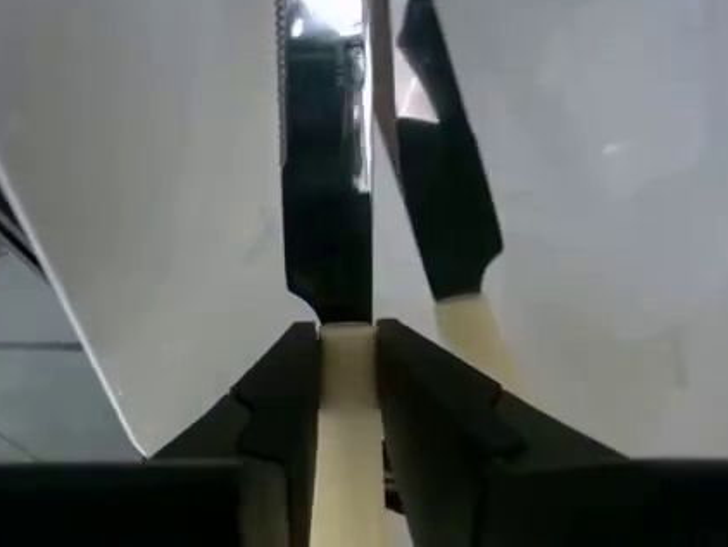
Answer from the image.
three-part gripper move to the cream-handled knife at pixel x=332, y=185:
0.3 cm left / 3.3 cm up / 0.9 cm back.
